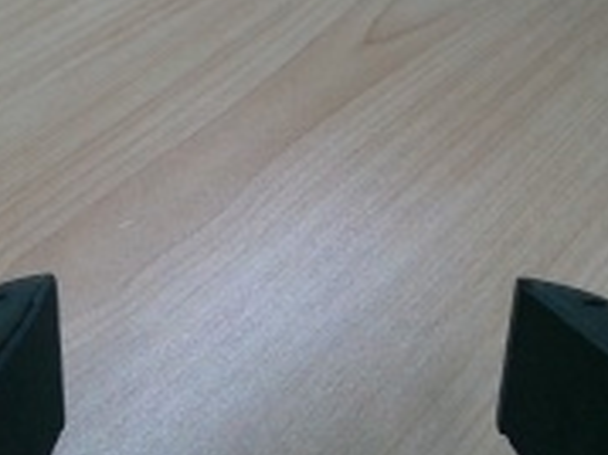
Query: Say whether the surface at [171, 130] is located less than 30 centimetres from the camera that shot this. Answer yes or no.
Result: yes
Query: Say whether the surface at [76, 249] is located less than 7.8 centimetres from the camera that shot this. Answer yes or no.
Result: no
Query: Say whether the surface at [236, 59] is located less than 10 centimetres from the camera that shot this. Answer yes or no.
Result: no
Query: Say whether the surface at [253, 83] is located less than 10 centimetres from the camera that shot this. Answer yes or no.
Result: no
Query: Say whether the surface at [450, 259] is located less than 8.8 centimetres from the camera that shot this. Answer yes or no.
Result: no
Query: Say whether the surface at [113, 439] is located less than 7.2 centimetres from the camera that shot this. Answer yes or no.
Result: no
